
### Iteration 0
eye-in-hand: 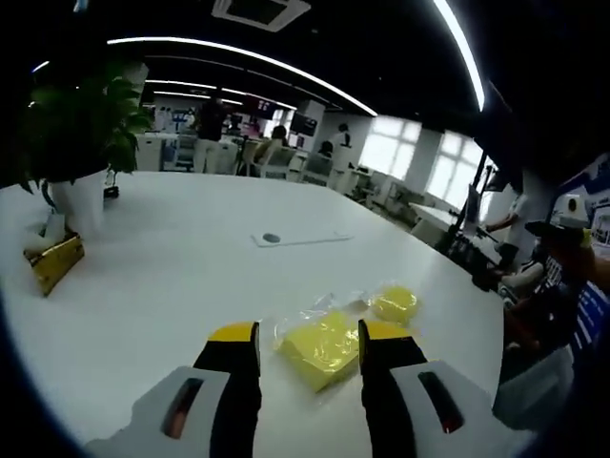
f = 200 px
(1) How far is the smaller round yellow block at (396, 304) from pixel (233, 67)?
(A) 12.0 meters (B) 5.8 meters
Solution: B
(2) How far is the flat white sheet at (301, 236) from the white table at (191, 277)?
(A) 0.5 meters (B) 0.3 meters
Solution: B
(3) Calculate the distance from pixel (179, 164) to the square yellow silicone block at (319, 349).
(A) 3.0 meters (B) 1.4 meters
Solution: A
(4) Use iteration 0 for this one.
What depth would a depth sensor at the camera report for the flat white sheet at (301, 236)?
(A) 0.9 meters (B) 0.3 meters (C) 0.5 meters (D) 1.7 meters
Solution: C

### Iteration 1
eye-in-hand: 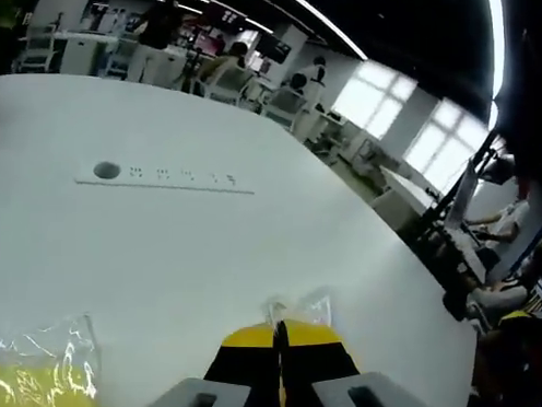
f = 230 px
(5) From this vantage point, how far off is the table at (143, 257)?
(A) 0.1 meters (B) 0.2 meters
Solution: B
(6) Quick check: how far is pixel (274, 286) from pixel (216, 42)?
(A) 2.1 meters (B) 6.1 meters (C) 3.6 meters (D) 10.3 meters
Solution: C
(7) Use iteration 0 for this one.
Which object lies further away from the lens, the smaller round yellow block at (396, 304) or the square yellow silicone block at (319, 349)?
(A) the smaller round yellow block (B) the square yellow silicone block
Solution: A
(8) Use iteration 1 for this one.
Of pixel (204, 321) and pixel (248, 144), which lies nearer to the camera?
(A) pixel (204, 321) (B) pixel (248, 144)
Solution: A
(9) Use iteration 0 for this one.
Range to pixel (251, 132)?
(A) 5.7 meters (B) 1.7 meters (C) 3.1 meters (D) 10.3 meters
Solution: C
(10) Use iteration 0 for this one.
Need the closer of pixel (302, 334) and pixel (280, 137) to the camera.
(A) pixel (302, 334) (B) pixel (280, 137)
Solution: A
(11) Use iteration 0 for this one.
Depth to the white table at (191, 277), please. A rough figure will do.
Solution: 0.3 meters
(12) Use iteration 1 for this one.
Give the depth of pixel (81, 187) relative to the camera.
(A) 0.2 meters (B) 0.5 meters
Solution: A
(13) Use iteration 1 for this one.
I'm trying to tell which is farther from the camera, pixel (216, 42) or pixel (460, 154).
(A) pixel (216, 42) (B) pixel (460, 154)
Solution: B
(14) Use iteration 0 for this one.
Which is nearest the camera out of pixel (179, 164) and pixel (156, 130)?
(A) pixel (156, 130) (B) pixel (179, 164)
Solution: B
